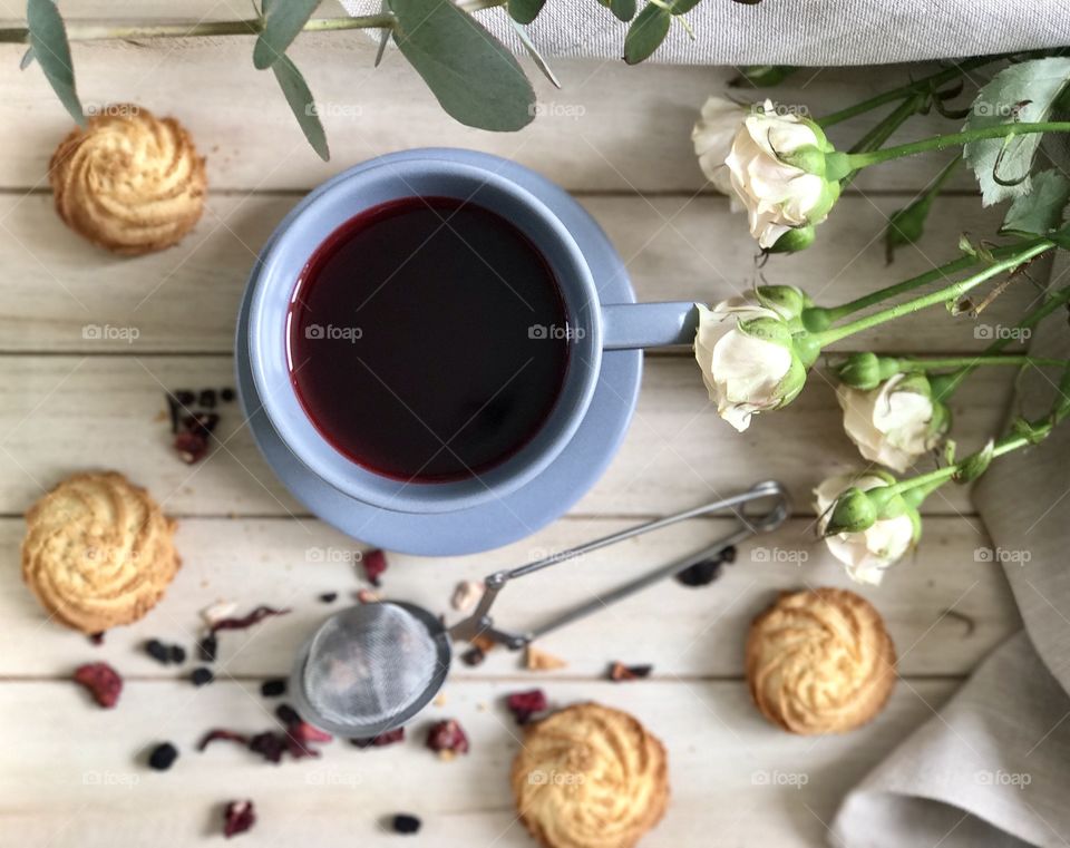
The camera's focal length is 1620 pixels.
### For the dried fruit piece at (247, 619) and the blue ceramic cup, which is farther from the camera?
The farther one is the dried fruit piece.

### Along the viewing direction, how far away is the stainless steel tea strainer?
Approximately 0.505 m.

### Less than 0.2 m from the camera: is that where the golden brown cookie at (98, 552) is?
no

### In this picture, how far from the camera is point (658, 212)?
About 0.506 m.

### Does point (133, 393) fall at a range of less than 0.34 m from the camera?
no

